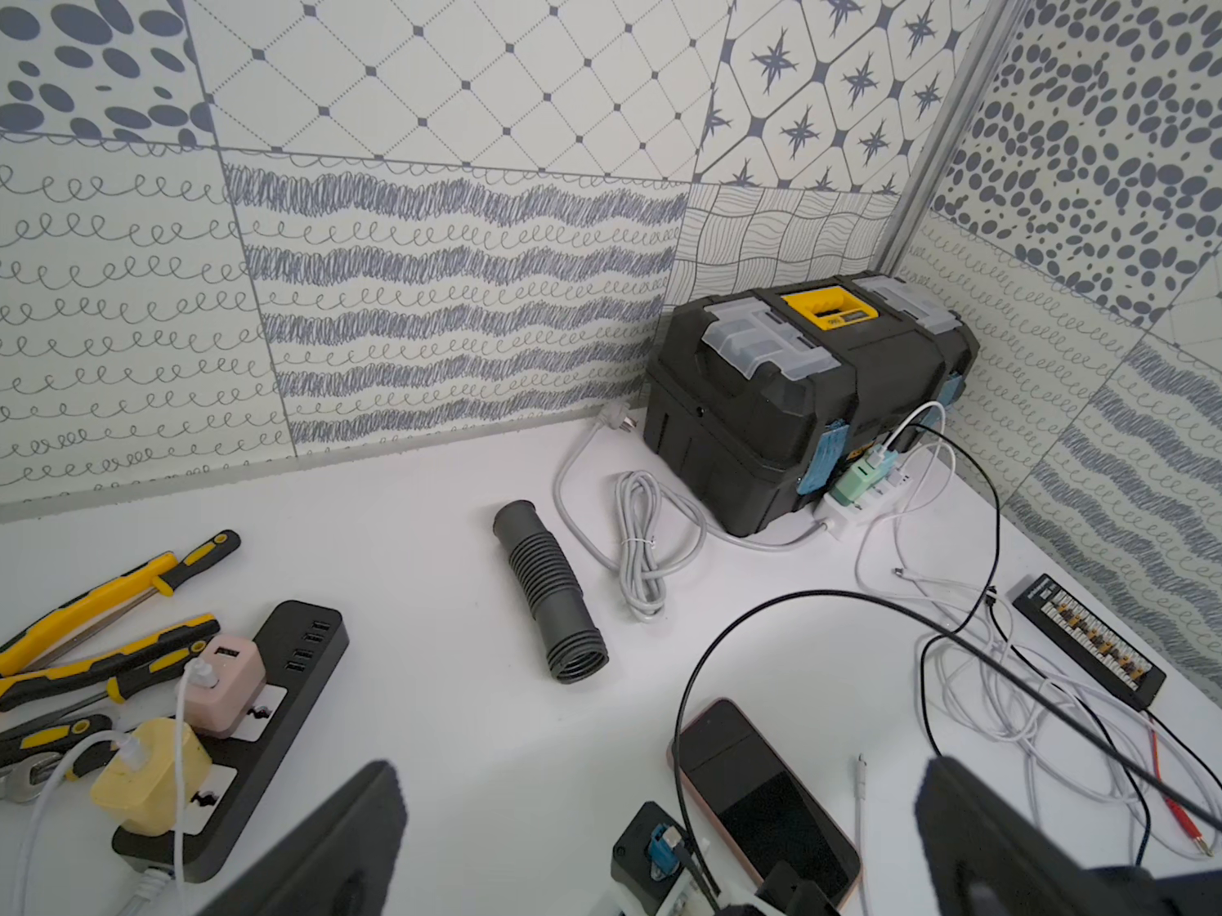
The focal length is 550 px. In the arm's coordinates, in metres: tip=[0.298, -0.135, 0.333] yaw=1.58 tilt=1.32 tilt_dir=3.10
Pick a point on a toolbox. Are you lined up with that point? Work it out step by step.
Toolbox: at (803, 399)
Going straight down, the gripper lands: below the picture
Gap right in the picture: about 0.165 m
Gap up in the picture: about 0.388 m
Picture right, in the arm's axes = (cos(yaw), sin(yaw)) = (cos(1.58), sin(1.58)) = (-0.009, 1.000)
Picture up, in the arm's axes = (-sin(yaw), cos(yaw)) = (-1.000, -0.009)
Move = gap right * picture right + gap up * picture up = 0.165 * (-0.009, 1.000) + 0.388 * (-1.000, -0.009) = (-0.389, 0.162) m
Goal = tip + move = (0.298, -0.135) + (-0.389, 0.162) = (-0.091, 0.027) m
Length of the move = sqrt((-0.389)^2 + 0.162^2) = 0.421 m
Lined up (within 0.02 m)? 0.421 >= 0.02, so no
